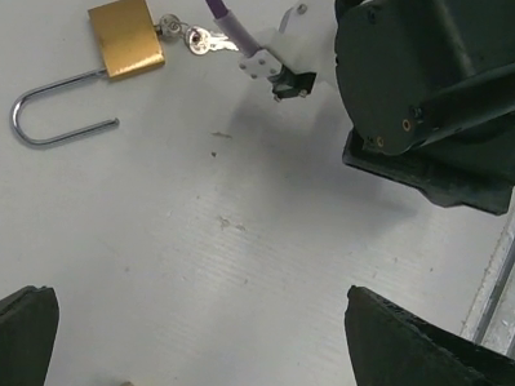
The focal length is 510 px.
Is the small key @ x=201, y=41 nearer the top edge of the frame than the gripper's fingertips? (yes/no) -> Yes
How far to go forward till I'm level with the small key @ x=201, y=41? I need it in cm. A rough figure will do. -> 29cm
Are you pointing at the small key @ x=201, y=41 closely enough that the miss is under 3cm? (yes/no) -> No
